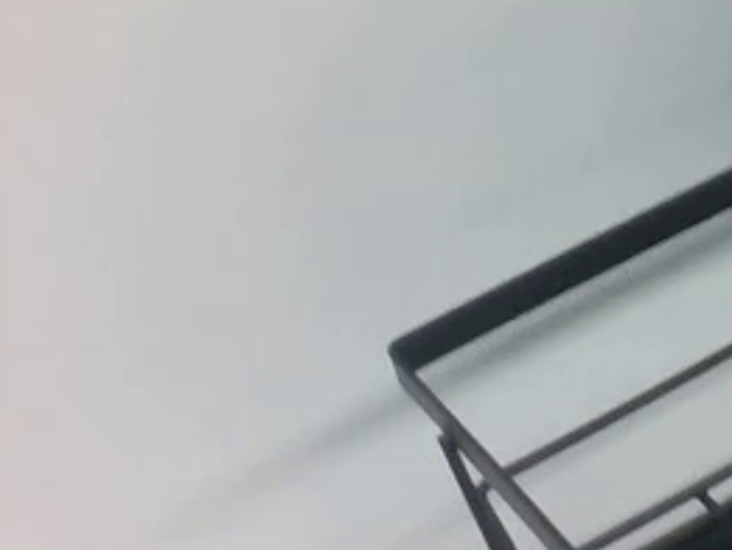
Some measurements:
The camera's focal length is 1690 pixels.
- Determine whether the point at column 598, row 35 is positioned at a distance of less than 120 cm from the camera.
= Yes.
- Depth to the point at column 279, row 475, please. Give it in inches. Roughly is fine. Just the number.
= 21
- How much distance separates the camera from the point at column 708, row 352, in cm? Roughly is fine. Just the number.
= 59
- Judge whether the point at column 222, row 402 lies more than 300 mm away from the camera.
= Yes.
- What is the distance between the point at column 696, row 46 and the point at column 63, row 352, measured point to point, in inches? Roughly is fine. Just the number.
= 8
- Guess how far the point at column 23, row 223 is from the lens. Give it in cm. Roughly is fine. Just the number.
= 47
